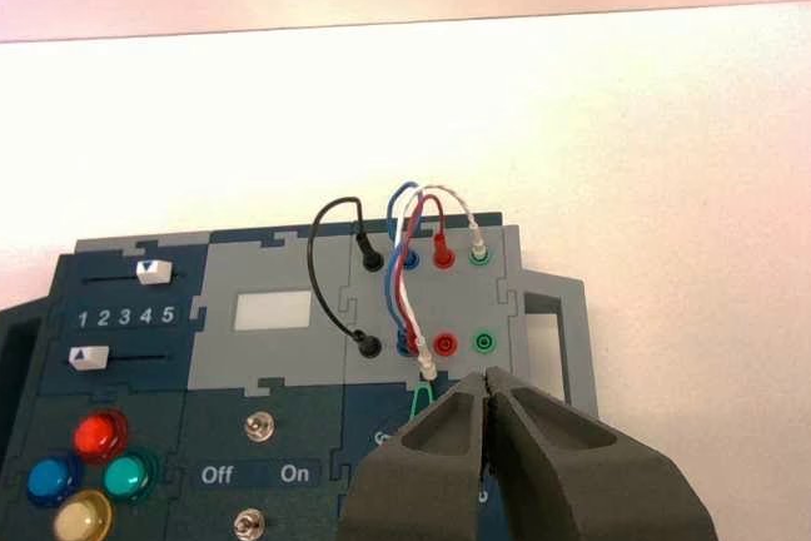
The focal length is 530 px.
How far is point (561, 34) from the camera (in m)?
0.502
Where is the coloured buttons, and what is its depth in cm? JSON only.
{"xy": [102, 435], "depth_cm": 30.7}
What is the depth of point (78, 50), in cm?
56.0
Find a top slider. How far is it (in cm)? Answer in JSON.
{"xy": [154, 272], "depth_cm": 33.7}
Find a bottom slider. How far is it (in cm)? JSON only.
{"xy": [88, 357], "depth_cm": 32.6}
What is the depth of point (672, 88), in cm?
46.8
